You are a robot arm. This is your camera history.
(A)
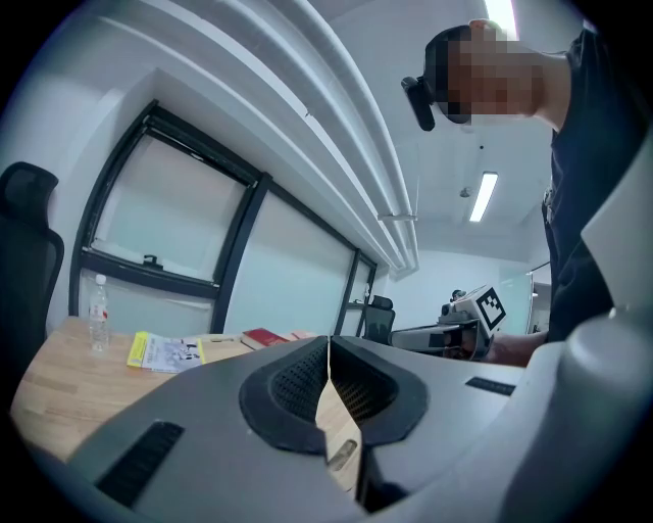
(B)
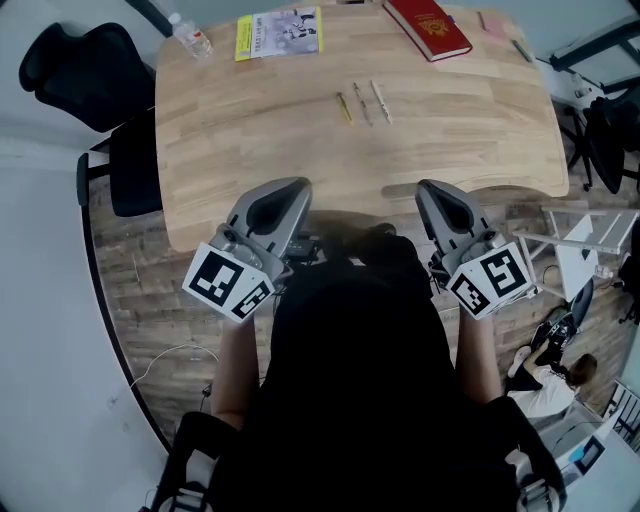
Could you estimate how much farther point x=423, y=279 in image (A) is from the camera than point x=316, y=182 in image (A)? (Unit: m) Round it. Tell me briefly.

Point x=423, y=279 in image (A) is farther by 1.78 metres.

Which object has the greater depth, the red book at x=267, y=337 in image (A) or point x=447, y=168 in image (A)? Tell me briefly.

Looks like point x=447, y=168 in image (A).

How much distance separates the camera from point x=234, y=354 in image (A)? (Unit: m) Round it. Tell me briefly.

About 0.54 metres.

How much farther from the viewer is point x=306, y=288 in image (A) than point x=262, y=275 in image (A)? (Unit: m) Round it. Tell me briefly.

My estimate is 0.43 metres.

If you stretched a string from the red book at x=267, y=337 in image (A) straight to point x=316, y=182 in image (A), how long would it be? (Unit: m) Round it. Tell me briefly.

About 1.12 metres.

